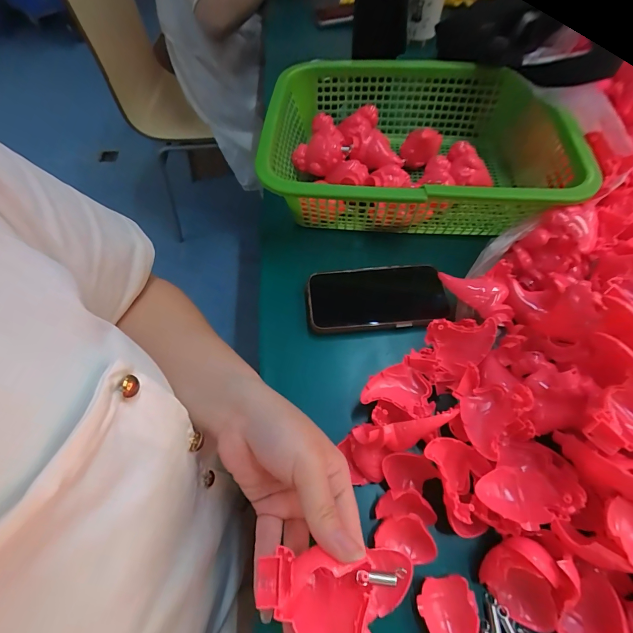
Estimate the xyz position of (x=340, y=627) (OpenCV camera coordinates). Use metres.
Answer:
(0.013, 0.171, 0.184)

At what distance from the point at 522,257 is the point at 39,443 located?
1.329ft

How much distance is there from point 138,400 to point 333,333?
202 mm

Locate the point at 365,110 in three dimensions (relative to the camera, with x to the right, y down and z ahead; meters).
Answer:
(0.067, -0.283, 0.460)

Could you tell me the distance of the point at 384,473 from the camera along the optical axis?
270 millimetres

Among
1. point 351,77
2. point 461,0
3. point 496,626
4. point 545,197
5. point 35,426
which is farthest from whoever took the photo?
point 461,0

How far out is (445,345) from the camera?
31.9 cm

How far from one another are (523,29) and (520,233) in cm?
31.7

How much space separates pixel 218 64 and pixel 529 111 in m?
0.778

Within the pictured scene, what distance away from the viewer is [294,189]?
33.7cm

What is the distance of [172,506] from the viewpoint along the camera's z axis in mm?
205

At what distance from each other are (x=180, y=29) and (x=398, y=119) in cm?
67.0

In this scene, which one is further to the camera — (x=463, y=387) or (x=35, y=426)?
(x=463, y=387)

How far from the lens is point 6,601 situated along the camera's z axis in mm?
128

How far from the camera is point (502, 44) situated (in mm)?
404

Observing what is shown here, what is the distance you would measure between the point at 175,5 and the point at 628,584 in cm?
116.8

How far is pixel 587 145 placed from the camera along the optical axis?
1.149ft

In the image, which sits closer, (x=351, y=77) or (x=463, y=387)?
(x=463, y=387)

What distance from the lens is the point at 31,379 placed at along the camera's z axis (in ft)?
0.518

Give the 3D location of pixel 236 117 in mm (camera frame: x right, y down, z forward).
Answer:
(-230, -573, 963)

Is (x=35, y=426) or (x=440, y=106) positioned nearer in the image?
(x=35, y=426)

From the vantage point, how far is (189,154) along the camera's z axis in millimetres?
1557

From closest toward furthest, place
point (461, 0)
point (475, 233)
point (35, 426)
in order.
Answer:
point (35, 426)
point (475, 233)
point (461, 0)
